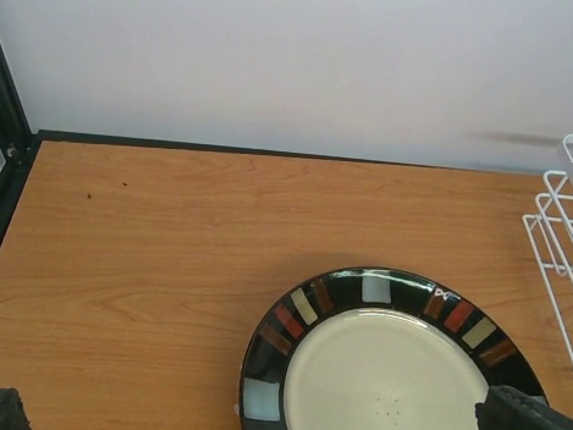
| the surface at (x=132, y=104) depth (from camera) | 523 millimeters |
| camera-nearest of the surface at (x=414, y=353) and the surface at (x=571, y=105) | The surface at (x=414, y=353) |
| depth reading for the surface at (x=265, y=58) | 484 millimeters |
